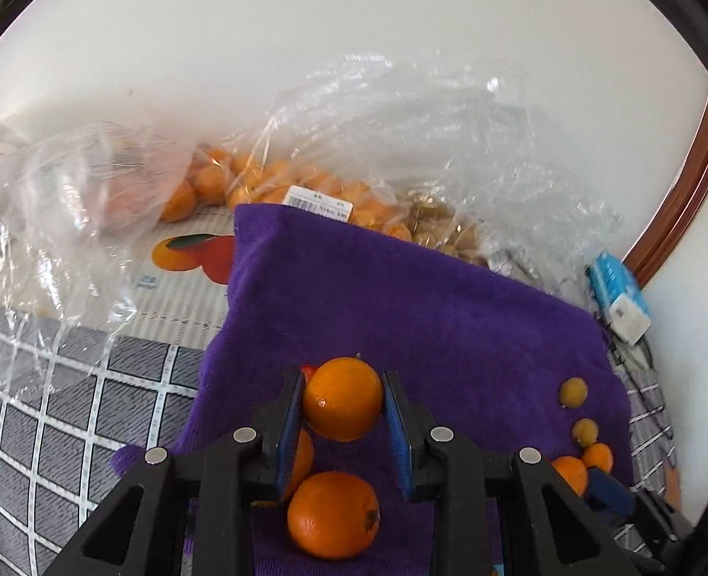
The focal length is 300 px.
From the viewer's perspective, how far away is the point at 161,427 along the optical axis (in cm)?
11.8

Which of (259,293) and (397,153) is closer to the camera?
(259,293)

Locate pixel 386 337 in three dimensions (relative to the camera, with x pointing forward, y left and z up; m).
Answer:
(0.198, -0.022, -0.033)

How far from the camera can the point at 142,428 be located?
0.113m

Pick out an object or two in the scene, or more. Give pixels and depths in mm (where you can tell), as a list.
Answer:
- grey checked cloth [56, 402]
- purple towel [434, 315]: 224 mm

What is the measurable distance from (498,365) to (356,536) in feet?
0.559

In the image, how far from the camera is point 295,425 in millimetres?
88

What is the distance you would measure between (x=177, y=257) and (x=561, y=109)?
448mm

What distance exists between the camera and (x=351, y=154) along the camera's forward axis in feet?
0.833

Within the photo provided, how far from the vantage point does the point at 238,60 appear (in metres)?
0.221

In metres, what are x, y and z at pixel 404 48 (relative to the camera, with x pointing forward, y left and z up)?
(0.225, -0.053, 0.240)

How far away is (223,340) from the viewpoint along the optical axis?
0.427 ft

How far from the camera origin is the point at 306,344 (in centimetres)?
17.2

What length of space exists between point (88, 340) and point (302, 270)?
15.0 centimetres

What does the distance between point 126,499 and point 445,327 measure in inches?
8.56

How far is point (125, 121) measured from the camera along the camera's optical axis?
0.772 feet

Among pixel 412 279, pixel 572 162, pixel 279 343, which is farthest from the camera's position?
pixel 572 162

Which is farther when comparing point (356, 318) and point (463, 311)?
point (463, 311)
